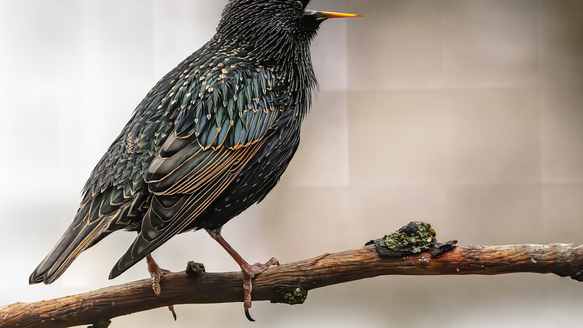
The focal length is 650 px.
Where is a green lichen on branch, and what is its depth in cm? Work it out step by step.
Location: (411, 242)
Edge pixels: (368, 243), (456, 241)
Size in the image = sqrt((456 - 368)**2 + (243 - 241)**2) = 88 px
True size ~ 3.7 cm
Distance = focal length * true size / size in the image = 650 * 3.7 / 88 = 27.3 cm
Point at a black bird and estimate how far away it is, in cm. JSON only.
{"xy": [207, 133], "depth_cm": 29.1}
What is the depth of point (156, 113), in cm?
30.0
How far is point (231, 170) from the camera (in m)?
0.287
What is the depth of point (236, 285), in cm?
29.5
